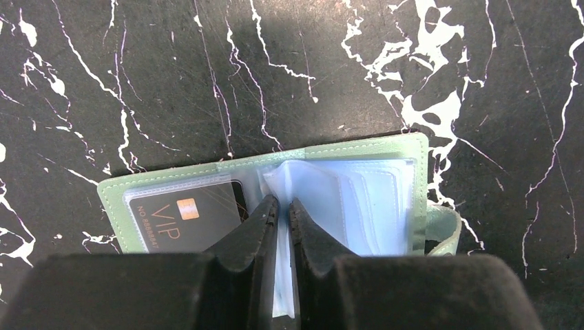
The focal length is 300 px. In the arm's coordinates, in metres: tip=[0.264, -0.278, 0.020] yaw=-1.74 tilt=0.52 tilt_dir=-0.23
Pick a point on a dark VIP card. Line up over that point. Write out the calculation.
Dark VIP card: at (187, 218)
Where the gripper would land: (281, 199)
Gap right in the picture ≈ -0.048 m
Gap up in the picture ≈ -0.008 m
Picture right, in the arm's axes = (cos(yaw), sin(yaw)) = (cos(-1.74), sin(-1.74)) = (-0.168, -0.986)
Picture up, in the arm's axes = (-sin(yaw), cos(yaw)) = (0.986, -0.168)
Move = gap right × picture right + gap up × picture up = -0.048 × (-0.168, -0.986) + (-0.008) × (0.986, -0.168) = (0.000, 0.049) m
New position = tip + move = (0.264, -0.278) + (0.000, 0.049) = (0.264, -0.229) m
Distance to move = √(0.000² + 0.049²) = 0.049 m
Already lined up (within 0.02 m)? 0.049 ≥ 0.02, so no
